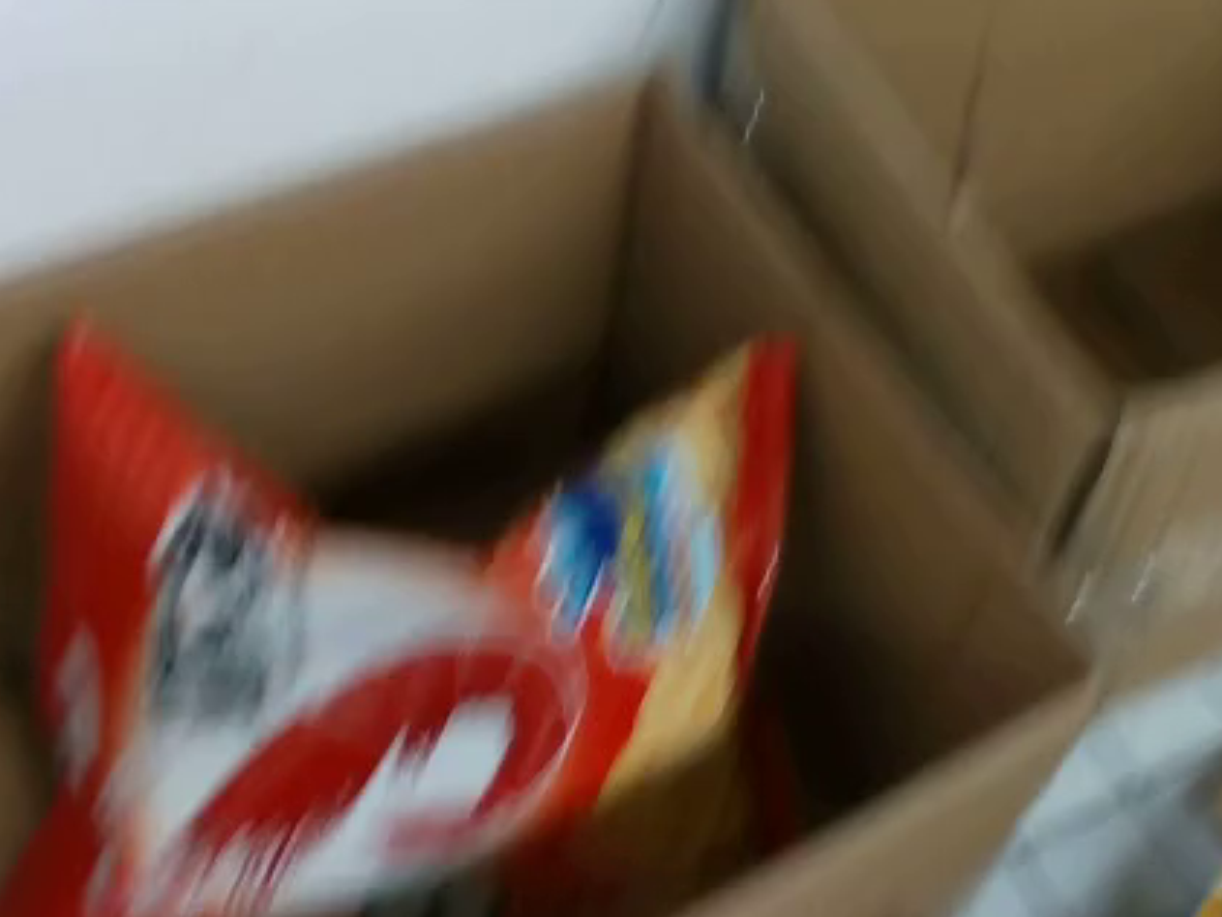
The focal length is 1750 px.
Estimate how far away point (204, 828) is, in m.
0.40
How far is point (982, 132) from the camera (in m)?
0.58
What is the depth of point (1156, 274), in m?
0.67
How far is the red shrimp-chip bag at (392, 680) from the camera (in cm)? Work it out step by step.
Physical size: about 17.0 cm
Edges: (38, 674), (741, 686)
Size in the image = sqrt((741 - 38)^2 + (686 - 674)^2) = 703 px
Depth = focal length * physical size / size in the image = 1750 * 17.0 / 703 = 42.3 cm
